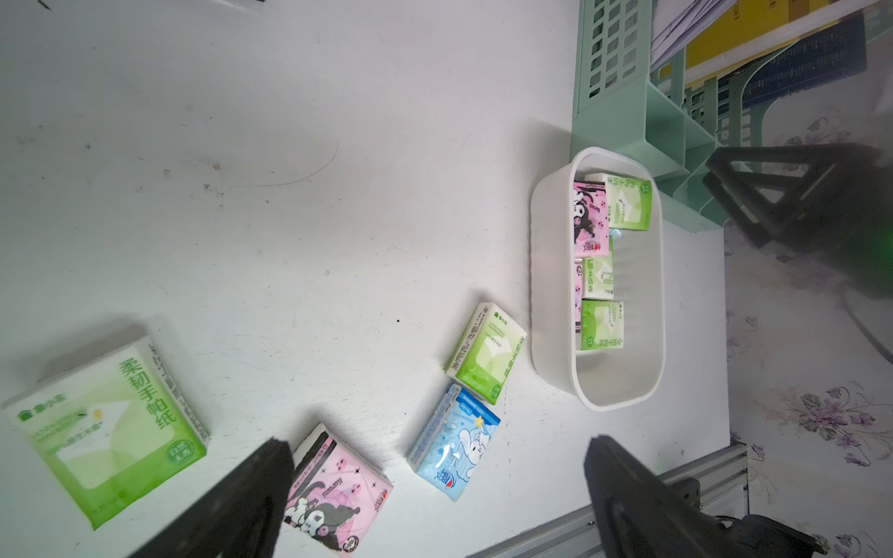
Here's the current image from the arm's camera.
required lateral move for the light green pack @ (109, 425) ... Left.
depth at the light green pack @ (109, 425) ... 16 cm.
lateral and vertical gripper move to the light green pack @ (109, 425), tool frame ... Left by 17 cm and down by 5 cm.
